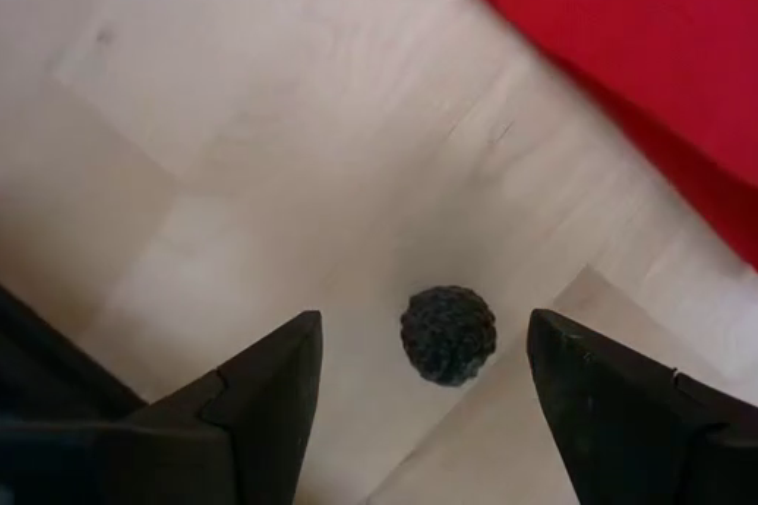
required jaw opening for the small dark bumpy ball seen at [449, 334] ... 22 mm
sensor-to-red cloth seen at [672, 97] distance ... 103 mm
